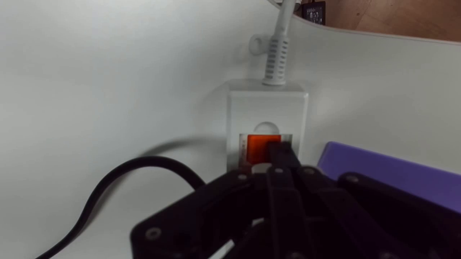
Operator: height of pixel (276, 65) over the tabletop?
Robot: 0.022 meters.
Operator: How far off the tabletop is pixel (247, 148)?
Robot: 0.038 meters.
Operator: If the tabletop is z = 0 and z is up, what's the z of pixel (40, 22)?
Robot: 0.000 meters.
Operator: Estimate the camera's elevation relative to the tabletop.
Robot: 0.191 meters.
